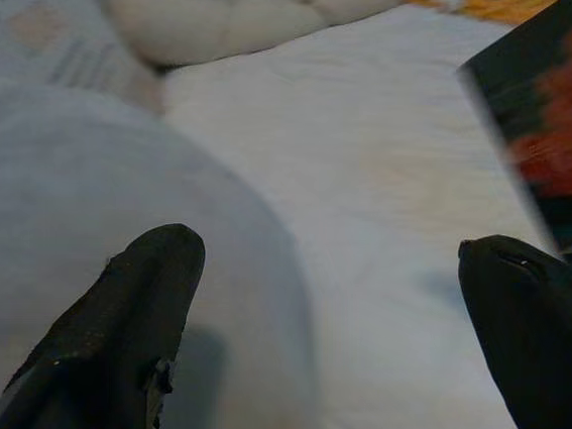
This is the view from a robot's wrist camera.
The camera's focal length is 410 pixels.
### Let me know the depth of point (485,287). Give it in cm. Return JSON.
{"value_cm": 8.9}

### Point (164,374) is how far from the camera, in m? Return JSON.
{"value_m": 0.078}

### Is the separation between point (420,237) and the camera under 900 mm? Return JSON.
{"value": true}

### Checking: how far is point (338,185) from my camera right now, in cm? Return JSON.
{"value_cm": 46.5}

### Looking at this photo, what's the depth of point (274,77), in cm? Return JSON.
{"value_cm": 81.2}

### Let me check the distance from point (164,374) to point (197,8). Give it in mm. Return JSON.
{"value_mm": 1014}

